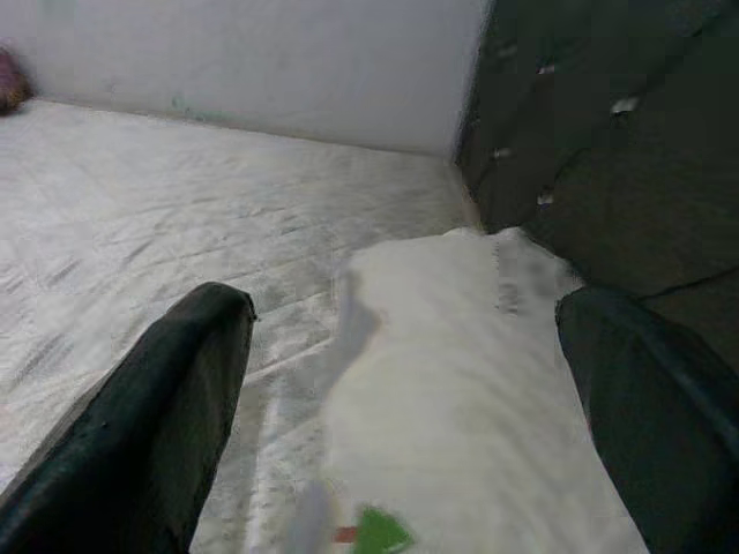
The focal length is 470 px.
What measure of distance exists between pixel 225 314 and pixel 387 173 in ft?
3.827

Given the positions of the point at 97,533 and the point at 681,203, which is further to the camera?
the point at 681,203

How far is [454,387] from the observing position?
1.280ft

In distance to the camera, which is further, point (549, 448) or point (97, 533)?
point (549, 448)

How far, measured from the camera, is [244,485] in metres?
0.467

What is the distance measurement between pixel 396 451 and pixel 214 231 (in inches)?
24.52

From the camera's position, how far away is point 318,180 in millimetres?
1127

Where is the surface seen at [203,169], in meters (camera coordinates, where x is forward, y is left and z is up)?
(1.089, 0.385, 0.237)

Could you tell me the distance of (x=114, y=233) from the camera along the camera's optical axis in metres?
0.809

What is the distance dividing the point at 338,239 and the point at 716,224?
61.4 centimetres

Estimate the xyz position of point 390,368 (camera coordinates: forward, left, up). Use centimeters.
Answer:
(42.6, -1.9, -8.8)

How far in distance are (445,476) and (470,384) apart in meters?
0.082

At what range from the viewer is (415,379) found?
40.7 cm

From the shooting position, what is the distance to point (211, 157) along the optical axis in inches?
45.56

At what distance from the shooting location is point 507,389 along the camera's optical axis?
385 millimetres

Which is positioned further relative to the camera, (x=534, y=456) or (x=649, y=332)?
(x=534, y=456)

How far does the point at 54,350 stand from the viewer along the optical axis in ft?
1.865

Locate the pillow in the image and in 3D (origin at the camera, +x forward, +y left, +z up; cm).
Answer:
(450, 369), at (40.6, -6.9, -8.5)
